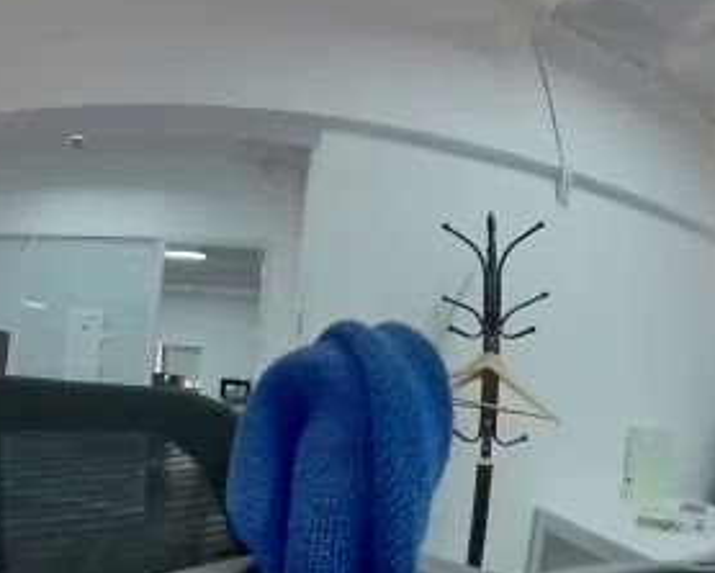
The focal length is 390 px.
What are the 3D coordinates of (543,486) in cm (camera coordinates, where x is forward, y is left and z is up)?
(129.9, -74.0, -74.4)

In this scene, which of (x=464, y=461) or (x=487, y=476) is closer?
(x=487, y=476)

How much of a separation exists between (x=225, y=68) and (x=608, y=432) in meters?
2.139

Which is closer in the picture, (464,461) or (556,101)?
(464,461)

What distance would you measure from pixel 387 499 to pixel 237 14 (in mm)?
1979

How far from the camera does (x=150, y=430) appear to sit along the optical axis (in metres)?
0.153

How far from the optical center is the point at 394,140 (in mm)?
1548

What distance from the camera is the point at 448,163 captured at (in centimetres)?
156.9

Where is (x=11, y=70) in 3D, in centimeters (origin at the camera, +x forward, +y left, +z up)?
(128.9, 146.8, 104.4)

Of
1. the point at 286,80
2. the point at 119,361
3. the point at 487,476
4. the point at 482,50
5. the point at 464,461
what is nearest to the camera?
the point at 487,476

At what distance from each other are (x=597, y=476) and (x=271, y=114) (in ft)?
6.382

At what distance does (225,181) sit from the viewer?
3301mm

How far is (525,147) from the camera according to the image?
1618 millimetres

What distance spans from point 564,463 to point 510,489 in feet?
0.876

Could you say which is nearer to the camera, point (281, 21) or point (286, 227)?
point (281, 21)

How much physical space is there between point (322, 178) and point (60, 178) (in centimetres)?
297.0

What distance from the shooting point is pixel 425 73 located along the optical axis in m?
1.605

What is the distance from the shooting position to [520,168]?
164.4 centimetres

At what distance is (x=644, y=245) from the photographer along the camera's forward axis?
1.715m

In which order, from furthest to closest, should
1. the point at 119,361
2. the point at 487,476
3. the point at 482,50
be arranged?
the point at 119,361
the point at 482,50
the point at 487,476

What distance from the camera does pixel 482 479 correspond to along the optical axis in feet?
3.363

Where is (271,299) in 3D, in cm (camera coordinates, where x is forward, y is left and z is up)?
(319.8, 71.6, -9.5)

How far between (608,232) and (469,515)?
4.554 feet
